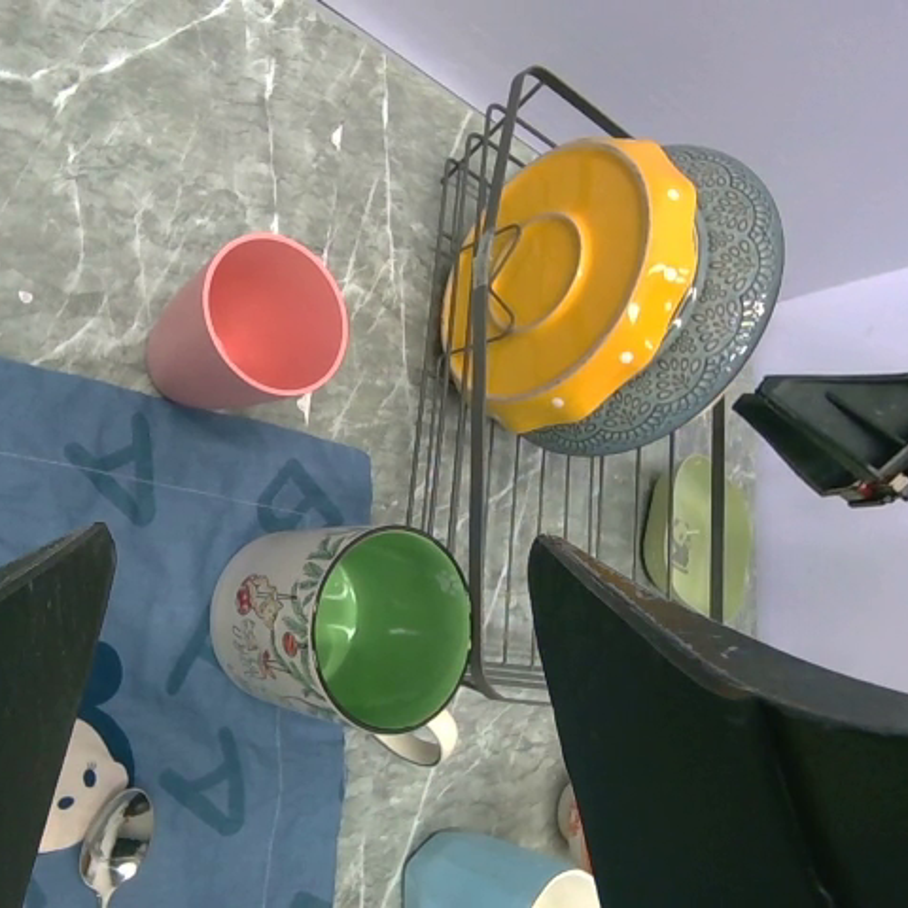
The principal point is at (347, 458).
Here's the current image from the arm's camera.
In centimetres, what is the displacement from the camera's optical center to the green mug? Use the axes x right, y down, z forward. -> (-0.2, 10.0, 45.3)
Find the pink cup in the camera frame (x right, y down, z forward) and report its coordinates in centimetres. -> (-5.0, -7.0, 41.0)
